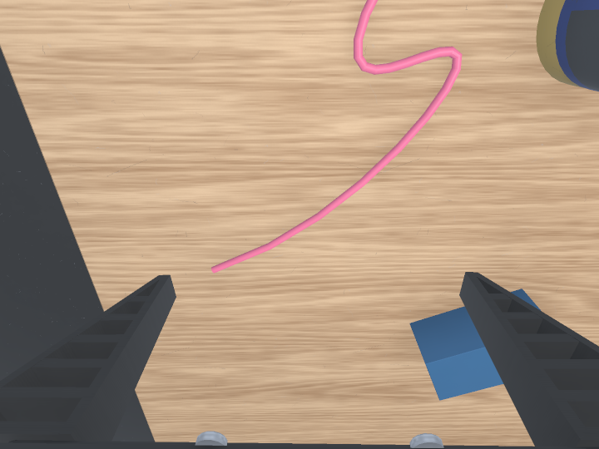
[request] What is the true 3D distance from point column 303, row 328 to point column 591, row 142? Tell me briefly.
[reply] roughly 9.0 inches
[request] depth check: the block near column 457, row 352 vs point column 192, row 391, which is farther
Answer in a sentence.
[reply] I think point column 192, row 391.
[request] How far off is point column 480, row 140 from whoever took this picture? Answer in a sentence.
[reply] It's about 8.0 inches away.
